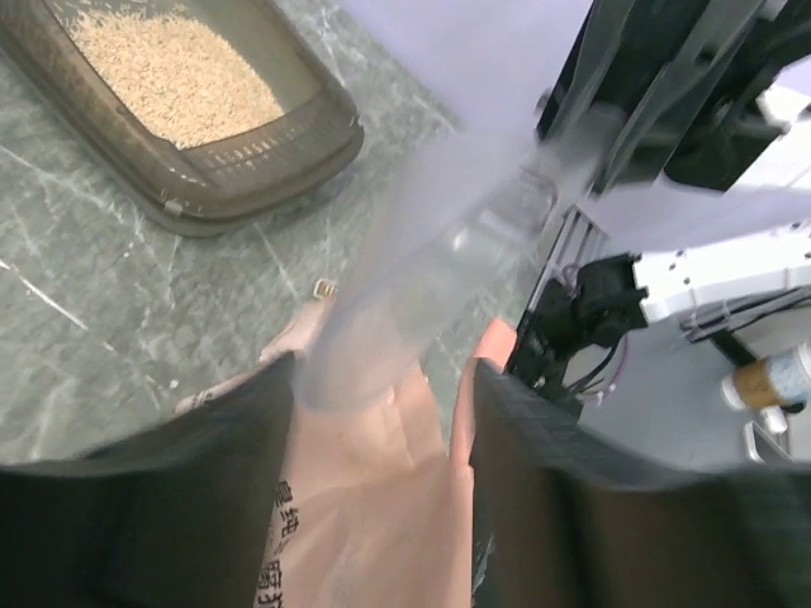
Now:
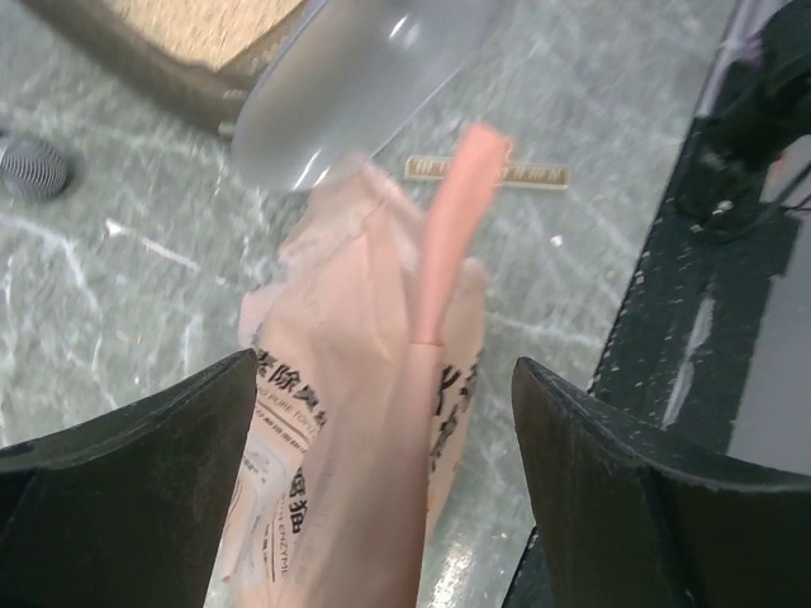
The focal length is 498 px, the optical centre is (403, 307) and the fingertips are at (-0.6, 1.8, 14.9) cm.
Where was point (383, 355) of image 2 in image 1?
[410, 469]
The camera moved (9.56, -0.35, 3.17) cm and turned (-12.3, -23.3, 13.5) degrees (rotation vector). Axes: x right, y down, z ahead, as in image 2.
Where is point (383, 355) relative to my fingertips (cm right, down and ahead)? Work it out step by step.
Same point in image 1: (410, 469)
Lens distortion: small
Without the rotation = (410, 469) rotated by (12.3, 23.3, -13.5) degrees = (648, 336)
Parallax in x = 648 − 383 = 265 px
Pixels from centre = 648 − 403 = 245 px
Depth = (focal length × move right − pixels from centre × move ahead) / parallax = (498 × 9.56 − 245 × 3.17) / 265 = (4760.88 − 776.65) / 265 = 3984.23 / 265 = 15.0 cm
Right of the camera = (x − centre x) × depth / focal length = (383 − 403) × 15.0 / 498 = -0.6 cm
Down from the camera = (y − centre y) × depth / focal length = (355 − 307) × 15.0 / 498 = 1.4 cm
Offset = (right, down, depth) − fingertips = (-0.6, 1.4, 15.0) − (-0.6, 1.8, 14.9) = (0.0, -0.4, 0.1) cm
Would closing now pinch that exact spot? yes
